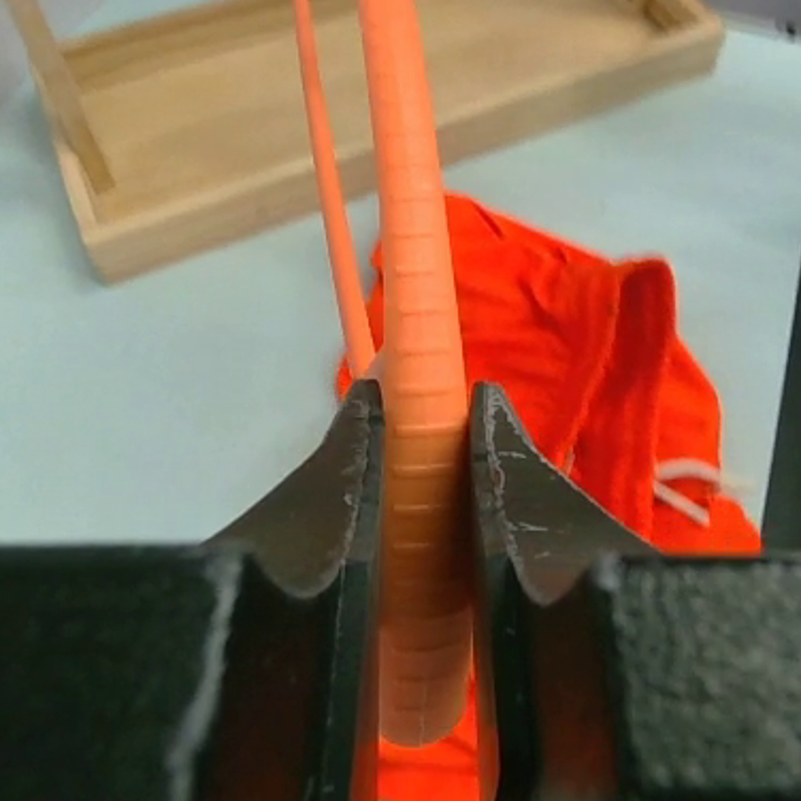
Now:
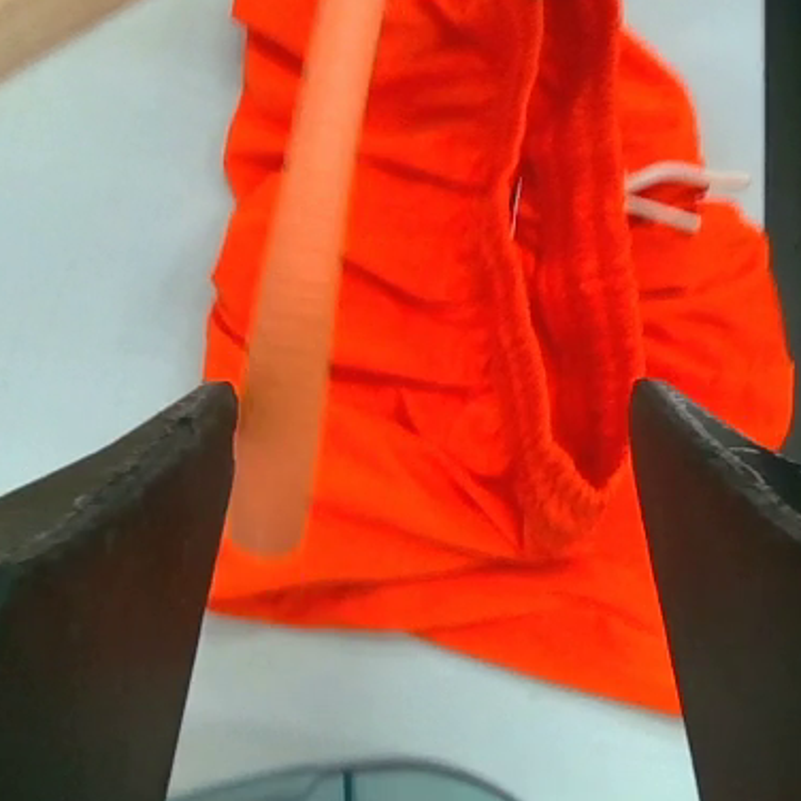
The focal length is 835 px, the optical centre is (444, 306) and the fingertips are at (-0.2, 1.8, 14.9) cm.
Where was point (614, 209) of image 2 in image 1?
[644, 491]
